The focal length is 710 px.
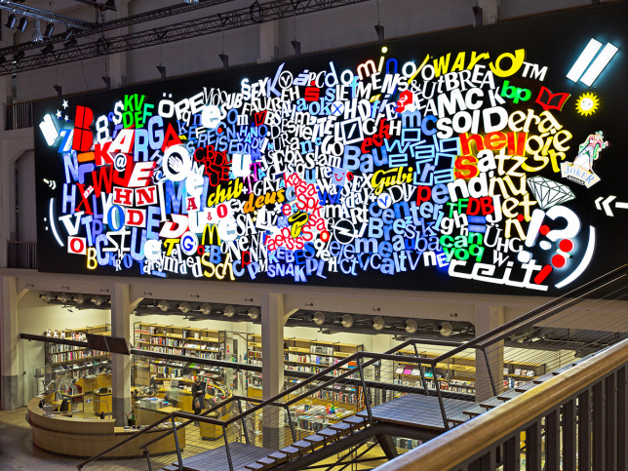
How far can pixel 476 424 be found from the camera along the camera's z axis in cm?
150

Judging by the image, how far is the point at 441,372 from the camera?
13.0 metres

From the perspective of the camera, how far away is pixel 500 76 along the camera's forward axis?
10.6m

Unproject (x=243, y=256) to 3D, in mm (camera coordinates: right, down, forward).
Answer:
(-1365, 415, 13642)

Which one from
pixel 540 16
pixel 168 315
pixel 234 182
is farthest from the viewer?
pixel 168 315

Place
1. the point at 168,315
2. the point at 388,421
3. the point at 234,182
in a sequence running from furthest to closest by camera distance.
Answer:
the point at 168,315 → the point at 234,182 → the point at 388,421

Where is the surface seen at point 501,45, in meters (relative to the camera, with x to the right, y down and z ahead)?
(2.83, -2.87, 10.60)

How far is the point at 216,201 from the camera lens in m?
13.9

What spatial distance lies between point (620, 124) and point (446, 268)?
131 inches

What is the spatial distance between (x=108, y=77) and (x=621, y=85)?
12.6 m

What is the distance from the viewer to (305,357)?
15.1 m

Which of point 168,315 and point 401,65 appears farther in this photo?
point 168,315

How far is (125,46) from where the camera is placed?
1680 centimetres

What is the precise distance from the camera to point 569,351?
37.7ft

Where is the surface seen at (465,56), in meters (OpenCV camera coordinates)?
(2.36, -2.79, 10.96)

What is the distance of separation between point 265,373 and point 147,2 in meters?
9.58

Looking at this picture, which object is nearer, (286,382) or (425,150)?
(425,150)

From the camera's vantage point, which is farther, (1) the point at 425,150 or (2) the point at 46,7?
(2) the point at 46,7

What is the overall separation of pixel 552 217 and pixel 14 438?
1286 cm

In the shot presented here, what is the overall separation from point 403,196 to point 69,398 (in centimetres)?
1029

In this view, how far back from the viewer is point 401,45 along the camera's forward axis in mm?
11575

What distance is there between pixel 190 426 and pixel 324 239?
19.8 ft

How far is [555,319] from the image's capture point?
10391 millimetres
